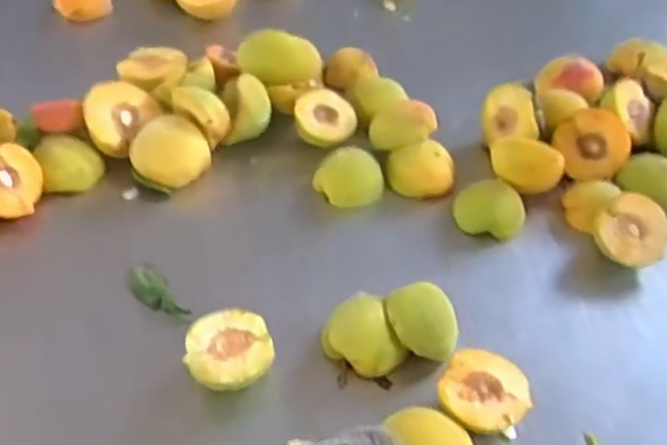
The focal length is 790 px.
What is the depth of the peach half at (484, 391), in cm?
52.9
